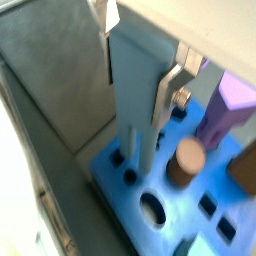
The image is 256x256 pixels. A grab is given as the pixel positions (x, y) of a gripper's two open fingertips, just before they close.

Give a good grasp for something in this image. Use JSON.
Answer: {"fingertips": [[167, 148], [200, 183]]}

